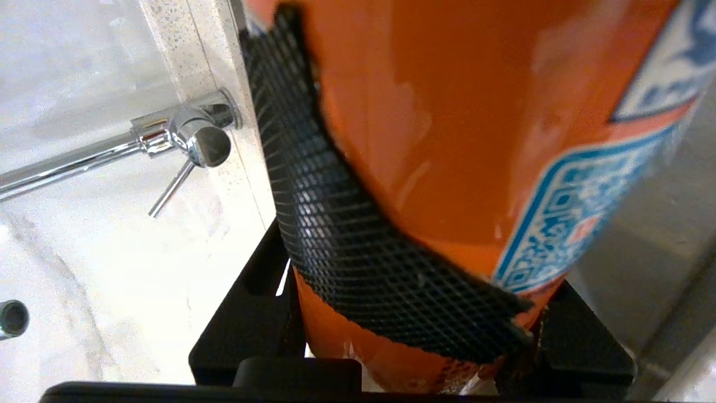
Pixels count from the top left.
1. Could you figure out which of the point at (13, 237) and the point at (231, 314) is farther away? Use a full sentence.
Comparing the point at (231, 314) and the point at (13, 237), the more distant object is the point at (13, 237).
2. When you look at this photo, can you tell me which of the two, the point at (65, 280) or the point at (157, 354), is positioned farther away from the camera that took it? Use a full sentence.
Of the two, the point at (65, 280) and the point at (157, 354), the farther is the point at (157, 354).
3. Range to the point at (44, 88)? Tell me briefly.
The point at (44, 88) is at a depth of 36.2 cm.
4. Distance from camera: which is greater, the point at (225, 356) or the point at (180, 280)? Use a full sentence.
Ranking the point at (225, 356) and the point at (180, 280) by depth, the farther comes out as the point at (180, 280).
